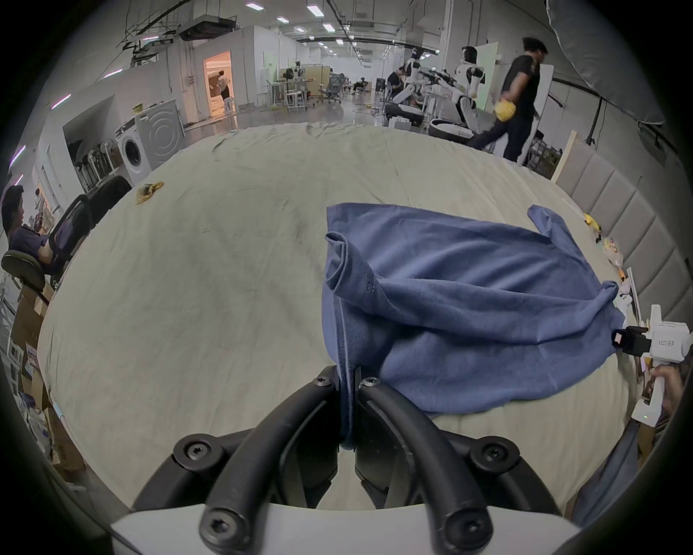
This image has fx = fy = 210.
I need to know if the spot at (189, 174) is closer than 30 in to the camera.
Yes.
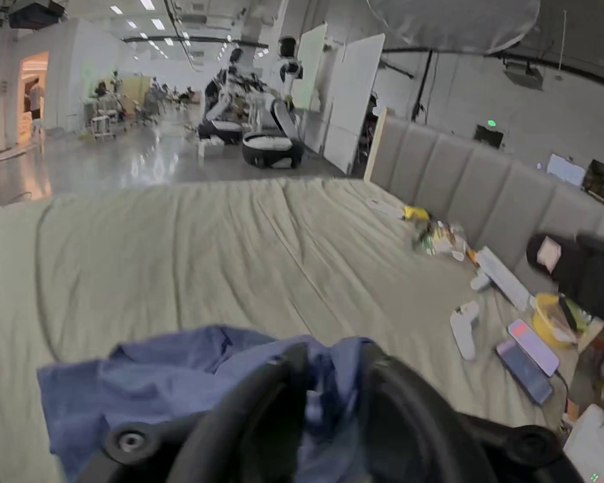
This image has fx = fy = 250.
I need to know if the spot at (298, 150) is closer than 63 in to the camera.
No.
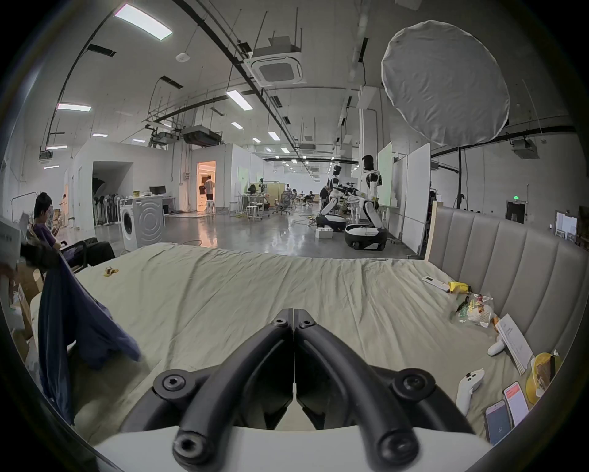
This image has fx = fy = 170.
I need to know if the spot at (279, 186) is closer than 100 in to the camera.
No.
